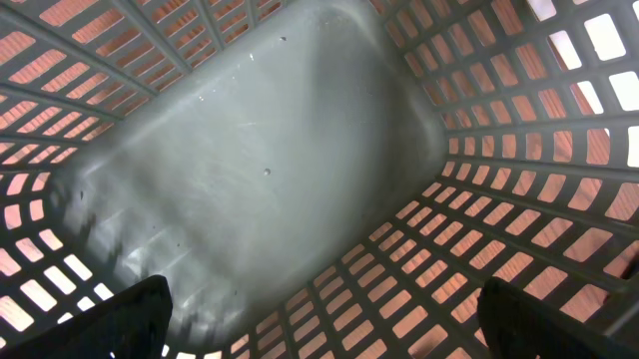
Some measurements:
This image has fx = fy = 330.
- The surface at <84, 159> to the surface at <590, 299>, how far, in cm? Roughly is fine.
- 40 centimetres
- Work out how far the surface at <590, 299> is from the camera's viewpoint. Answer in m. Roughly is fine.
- 0.17 metres
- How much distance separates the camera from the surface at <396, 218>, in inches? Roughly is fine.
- 14 inches
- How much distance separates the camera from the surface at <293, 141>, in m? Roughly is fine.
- 0.34 metres
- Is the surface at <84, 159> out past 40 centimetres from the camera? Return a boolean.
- false
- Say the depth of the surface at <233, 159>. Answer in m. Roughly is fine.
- 0.33 metres
